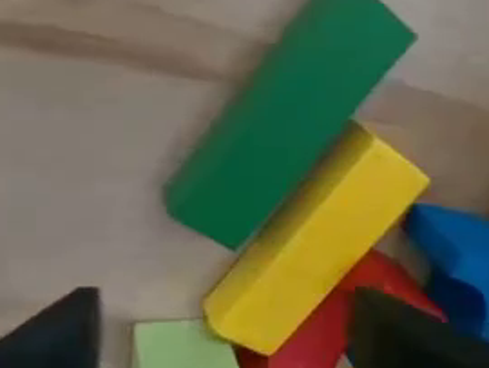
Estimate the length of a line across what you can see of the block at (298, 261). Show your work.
True span ≈ 7.6 cm
Opposite edges: (229, 342), (394, 149)
Span in pixels = sqrt((394 - 229)^2 + (342 - 149)^2) = 254 px
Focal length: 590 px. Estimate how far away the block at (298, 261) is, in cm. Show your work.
Distance from the camera = focal length * true span / span in pixels = 590 * 7.6 / 254 = 17.7 cm
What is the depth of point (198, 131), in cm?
16.5
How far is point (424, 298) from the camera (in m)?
0.181
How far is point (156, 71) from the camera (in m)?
0.154
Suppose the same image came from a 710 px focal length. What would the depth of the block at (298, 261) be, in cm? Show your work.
Distance from the camera = focal length * true span / span in pixels = 710 * 7.6 / 254 = 21.2 cm
